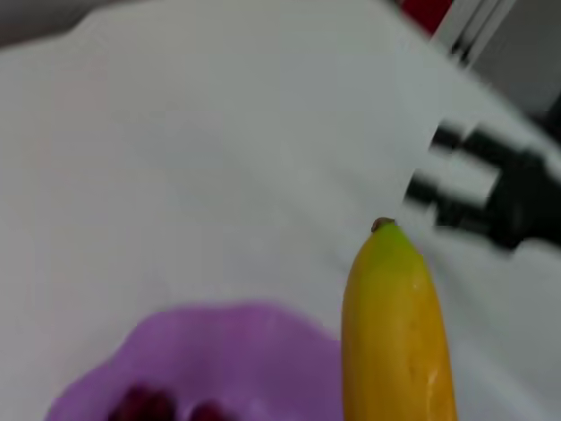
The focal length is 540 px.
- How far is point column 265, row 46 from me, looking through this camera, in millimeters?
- About 613 millimetres.
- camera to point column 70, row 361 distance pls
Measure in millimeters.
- About 348 millimetres.
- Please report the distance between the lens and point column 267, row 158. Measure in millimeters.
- About 509 millimetres.
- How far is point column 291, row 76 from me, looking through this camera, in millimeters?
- About 593 millimetres.
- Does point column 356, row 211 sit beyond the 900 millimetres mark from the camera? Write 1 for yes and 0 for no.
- 0
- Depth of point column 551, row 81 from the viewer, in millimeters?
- About 1513 millimetres.
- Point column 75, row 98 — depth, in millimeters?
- About 484 millimetres.
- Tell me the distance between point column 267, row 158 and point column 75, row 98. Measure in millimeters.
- About 178 millimetres.
